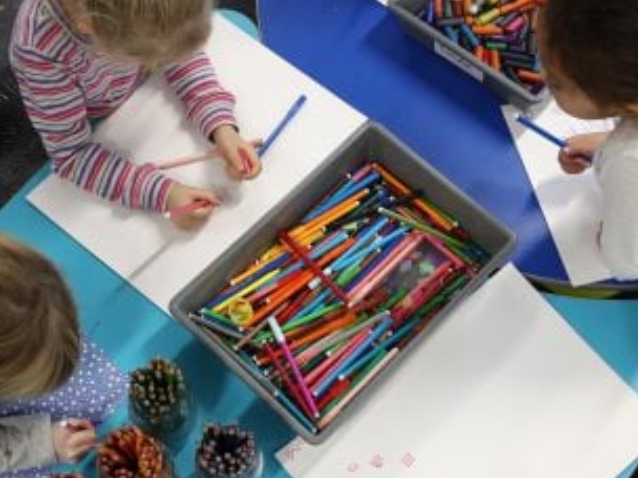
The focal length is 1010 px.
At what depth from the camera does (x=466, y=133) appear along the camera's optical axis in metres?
1.74

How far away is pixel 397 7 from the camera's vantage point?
172 centimetres

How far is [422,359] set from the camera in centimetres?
155

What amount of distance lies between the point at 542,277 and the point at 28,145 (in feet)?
3.44

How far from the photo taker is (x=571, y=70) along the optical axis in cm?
150

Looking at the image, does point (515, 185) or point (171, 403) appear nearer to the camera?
point (171, 403)

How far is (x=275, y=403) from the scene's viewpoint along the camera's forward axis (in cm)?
139

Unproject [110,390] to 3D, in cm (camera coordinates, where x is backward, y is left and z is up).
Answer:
(-152, 32, -23)

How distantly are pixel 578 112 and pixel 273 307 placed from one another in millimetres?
542

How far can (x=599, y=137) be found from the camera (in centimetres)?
167

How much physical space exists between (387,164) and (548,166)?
28cm

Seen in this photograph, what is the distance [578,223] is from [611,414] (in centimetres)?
31

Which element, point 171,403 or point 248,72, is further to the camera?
point 248,72

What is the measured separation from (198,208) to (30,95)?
35cm

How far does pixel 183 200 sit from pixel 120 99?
29cm

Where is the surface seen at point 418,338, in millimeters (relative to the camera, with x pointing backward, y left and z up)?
(-1445, -136, -138)

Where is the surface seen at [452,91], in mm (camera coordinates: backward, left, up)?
(-1775, -227, 257)

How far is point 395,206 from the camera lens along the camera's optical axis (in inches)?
63.1

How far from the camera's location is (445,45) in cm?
170

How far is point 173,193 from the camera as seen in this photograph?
1.60m
